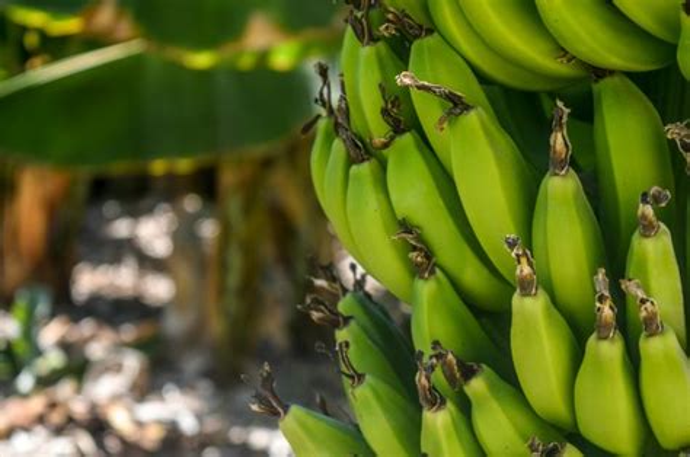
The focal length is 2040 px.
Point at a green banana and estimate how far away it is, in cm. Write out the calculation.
Pixel: (566, 235)
Opposite edges: (558, 101), (578, 339)
Size in pixels = √((578 − 558)² + (339 − 101)²) = 239 px
Physical size ≈ 13.5 cm
Depth = focal length × physical size / size in pixels = 2040 × 13.5 / 239 = 115.2 cm
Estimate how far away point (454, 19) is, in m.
1.170
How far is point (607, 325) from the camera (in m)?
1.119
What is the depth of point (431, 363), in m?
1.163
